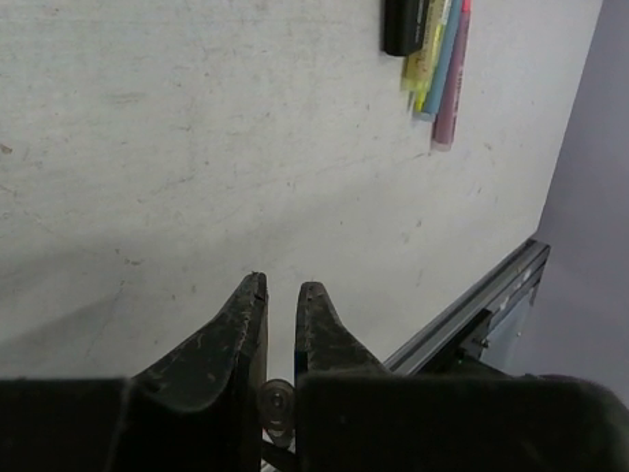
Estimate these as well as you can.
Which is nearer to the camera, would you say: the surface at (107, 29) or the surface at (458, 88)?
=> surface at (107, 29)
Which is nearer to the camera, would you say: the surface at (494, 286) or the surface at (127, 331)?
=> surface at (127, 331)
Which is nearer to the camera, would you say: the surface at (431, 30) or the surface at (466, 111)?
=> surface at (431, 30)
